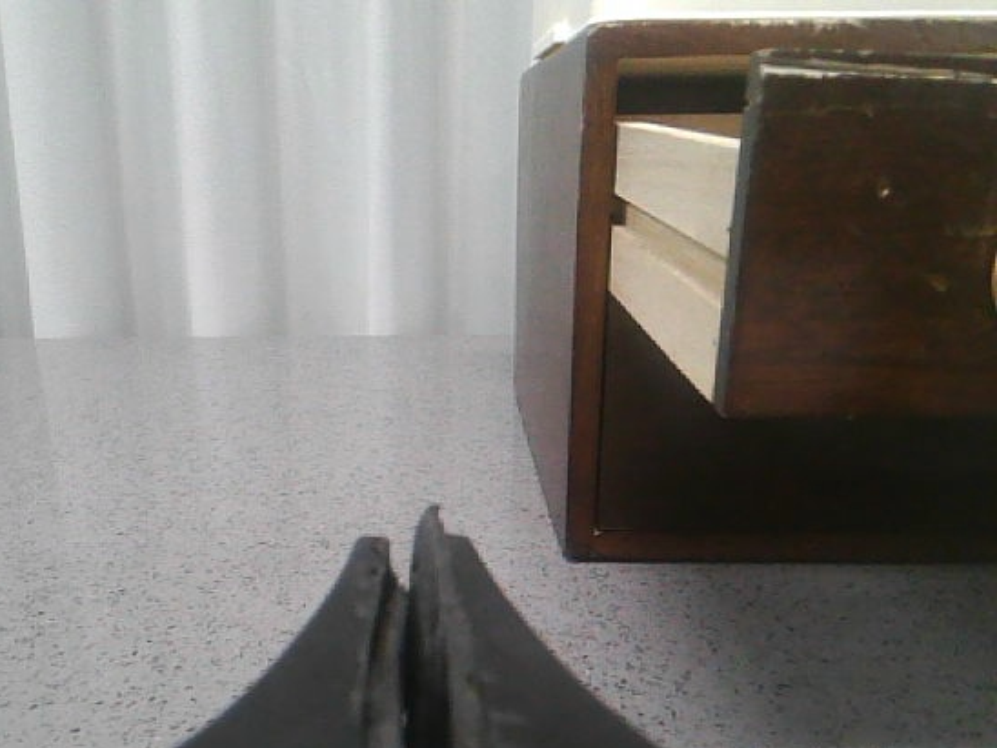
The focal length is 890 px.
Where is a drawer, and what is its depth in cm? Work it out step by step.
Position in the image: (805, 241)
Edge pixels: (803, 51), (803, 415)
Apparent span = 415 - 51 = 364 px
Actual span: about 7.8 cm
Distance from the camera = focal length * actual span / apparent span = 890 * 7.8 / 364 = 19.1 cm
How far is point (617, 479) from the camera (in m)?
0.361
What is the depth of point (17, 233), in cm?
76.4
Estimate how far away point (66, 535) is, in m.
0.407
